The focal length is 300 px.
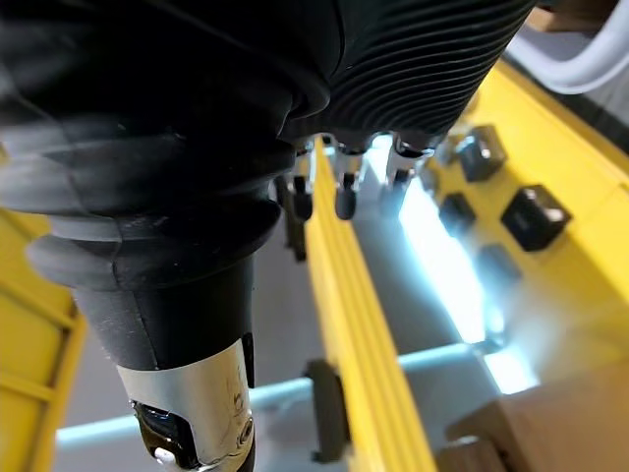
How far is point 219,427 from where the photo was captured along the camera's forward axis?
8.5 centimetres

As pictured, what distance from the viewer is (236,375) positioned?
84mm

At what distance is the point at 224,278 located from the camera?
0.07 metres

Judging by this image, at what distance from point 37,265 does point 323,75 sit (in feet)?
0.23

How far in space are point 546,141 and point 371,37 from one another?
72.4 cm

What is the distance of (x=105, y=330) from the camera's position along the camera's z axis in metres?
0.06

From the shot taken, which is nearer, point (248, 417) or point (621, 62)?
point (248, 417)

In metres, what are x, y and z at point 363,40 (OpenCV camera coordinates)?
(0.013, -0.048, 0.069)

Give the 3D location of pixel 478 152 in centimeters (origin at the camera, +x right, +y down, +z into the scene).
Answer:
(41.9, -23.6, 73.9)

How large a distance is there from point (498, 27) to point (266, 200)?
0.228ft

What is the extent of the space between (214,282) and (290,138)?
0.06 meters

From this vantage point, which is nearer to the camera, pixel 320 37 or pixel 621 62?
pixel 320 37

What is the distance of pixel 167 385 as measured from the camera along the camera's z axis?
0.07 metres

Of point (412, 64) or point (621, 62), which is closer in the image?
point (412, 64)

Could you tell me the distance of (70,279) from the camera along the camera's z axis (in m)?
0.05

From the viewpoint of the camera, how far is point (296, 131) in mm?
101

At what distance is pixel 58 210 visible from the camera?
4.9 cm

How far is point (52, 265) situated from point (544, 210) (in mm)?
750

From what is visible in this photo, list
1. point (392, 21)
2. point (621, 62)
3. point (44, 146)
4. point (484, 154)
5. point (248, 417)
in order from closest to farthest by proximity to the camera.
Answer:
point (44, 146)
point (392, 21)
point (248, 417)
point (621, 62)
point (484, 154)

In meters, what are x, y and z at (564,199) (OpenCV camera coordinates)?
(0.477, -0.092, 0.556)

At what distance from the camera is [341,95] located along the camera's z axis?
0.09 m

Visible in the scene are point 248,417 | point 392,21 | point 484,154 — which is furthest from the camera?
point 484,154

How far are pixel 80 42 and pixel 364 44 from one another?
0.06 meters
